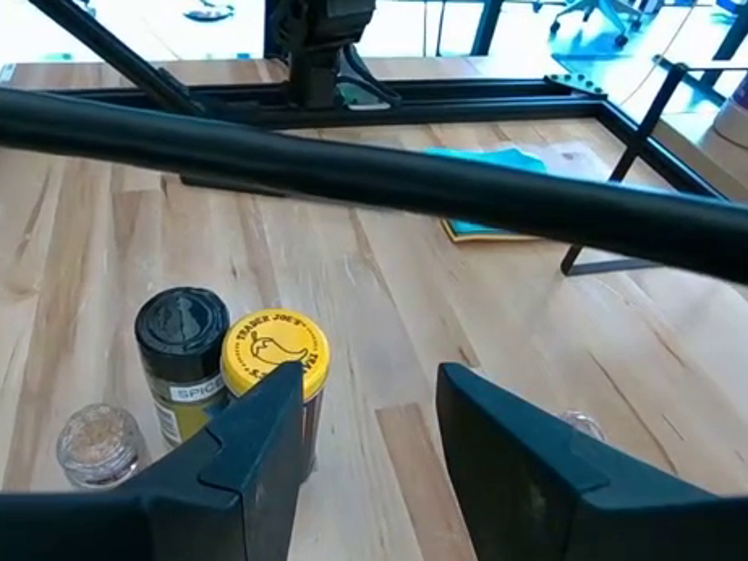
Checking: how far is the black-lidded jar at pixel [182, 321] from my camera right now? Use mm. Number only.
246
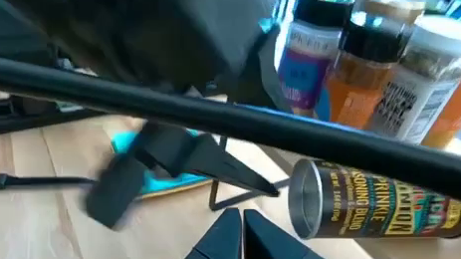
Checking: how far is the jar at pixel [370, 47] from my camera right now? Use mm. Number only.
219
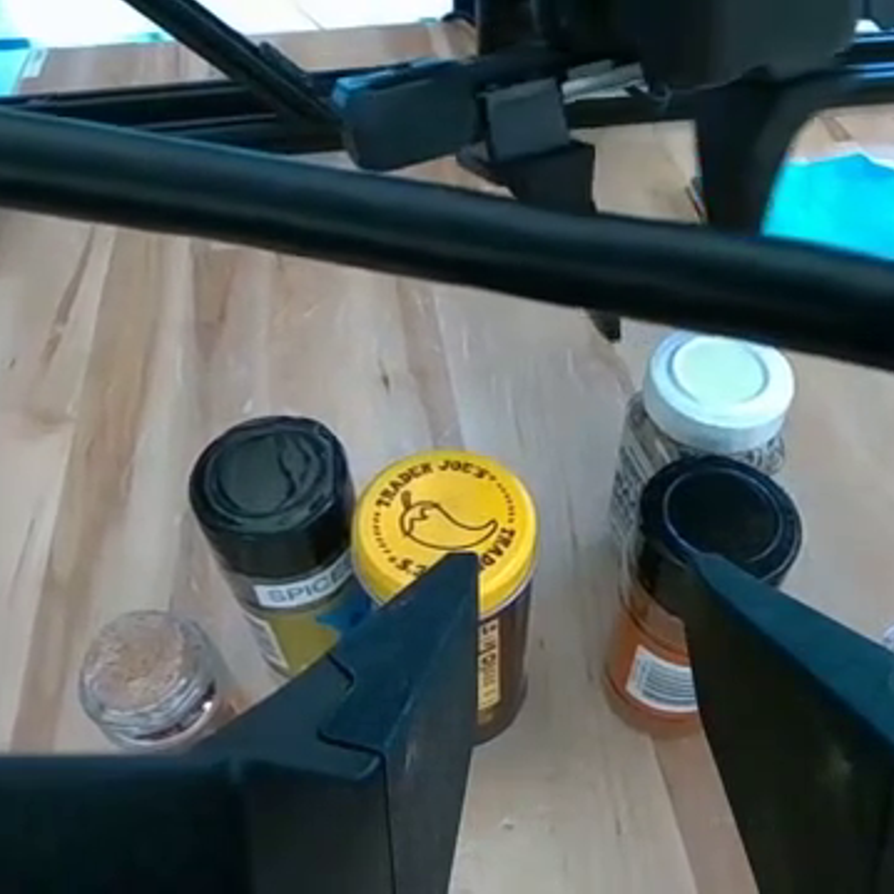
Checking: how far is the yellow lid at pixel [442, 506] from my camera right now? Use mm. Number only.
214
